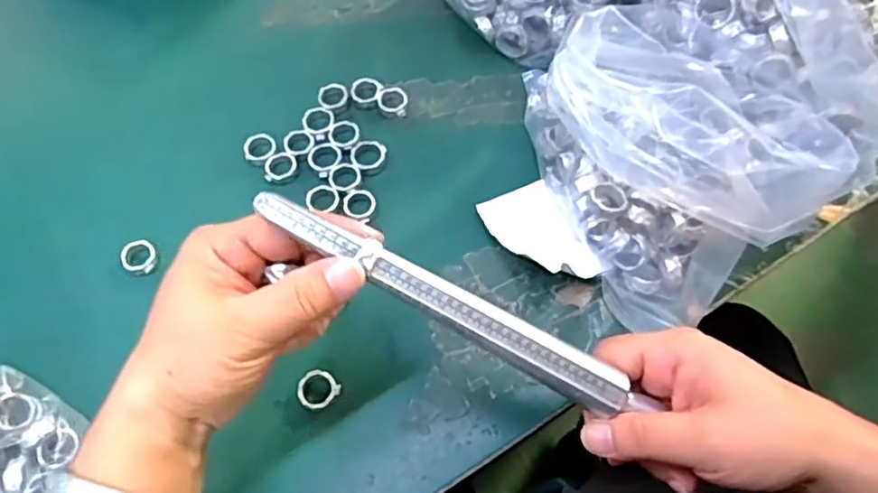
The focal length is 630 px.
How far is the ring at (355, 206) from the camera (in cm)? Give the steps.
Edges: (342, 205), (376, 205)
Actual size: about 2.1 cm
Size in pixels = 376 - 342 = 34 px
Distance = focal length * actual size / size in pixels = 630 * 2.1 / 34 = 38.9 cm
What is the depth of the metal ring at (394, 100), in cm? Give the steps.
Edges: (375, 100), (408, 100)
Actual size: about 2.3 cm
Size in pixels = 408 - 375 = 33 px
Distance = focal length * actual size / size in pixels = 630 * 2.3 / 33 = 43.9 cm
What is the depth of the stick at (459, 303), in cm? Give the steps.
Edges: (252, 201), (642, 410)
Actual size: about 19.0 cm
Size in pixels = sqrt((642 - 252)^2 + (410 - 201)^2) = 442 px
Distance = focal length * actual size / size in pixels = 630 * 19.0 / 442 = 27.1 cm
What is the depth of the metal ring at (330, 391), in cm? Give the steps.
Edges: (332, 374), (301, 405)
Actual size: about 2.4 cm
Size in pixels = sqrt((332 - 301)^2 + (405 - 374)^2) = 44 px
Distance = focal length * actual size / size in pixels = 630 * 2.4 / 44 = 34.4 cm
